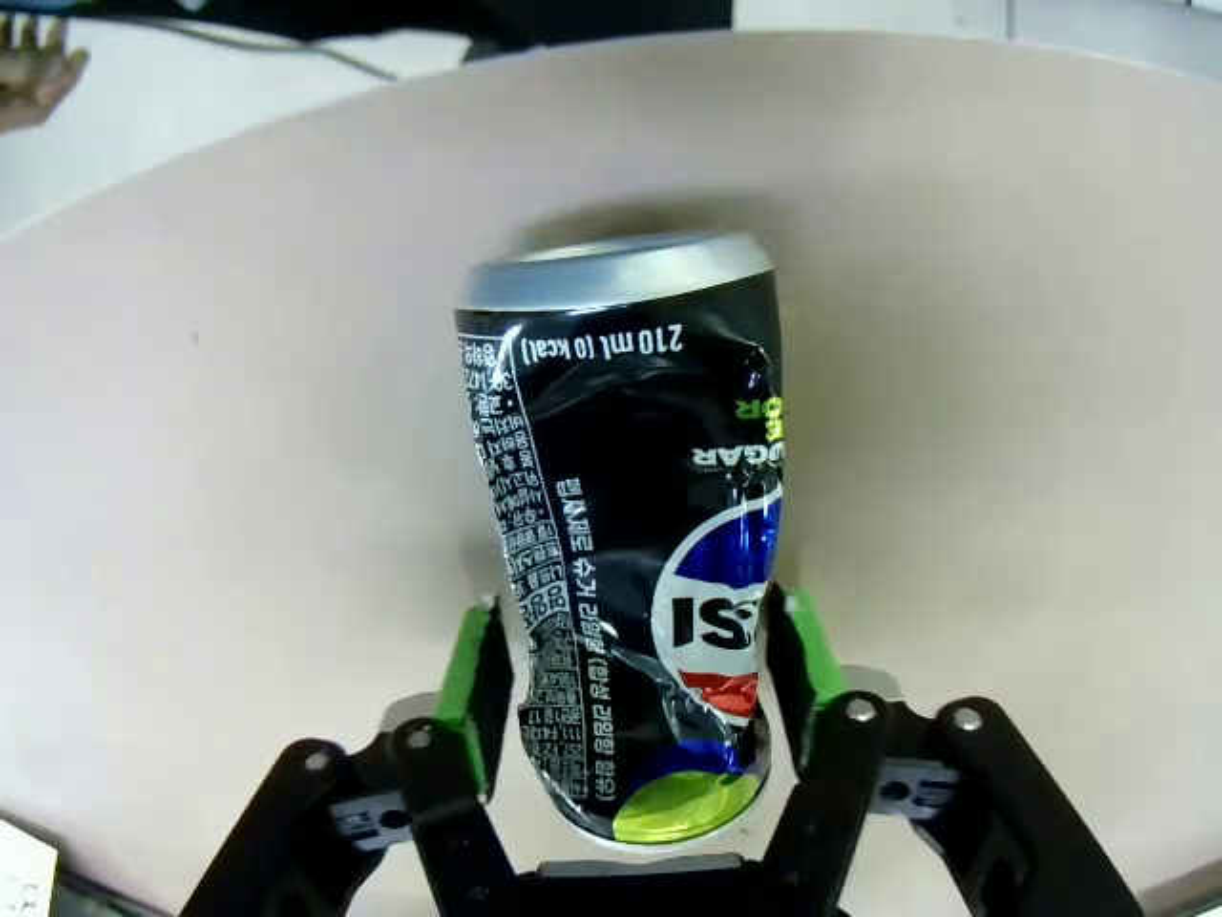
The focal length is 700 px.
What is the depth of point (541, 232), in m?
0.133
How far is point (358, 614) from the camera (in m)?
0.175
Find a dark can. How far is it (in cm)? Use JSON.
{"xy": [621, 358], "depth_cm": 9.7}
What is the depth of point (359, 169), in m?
0.131
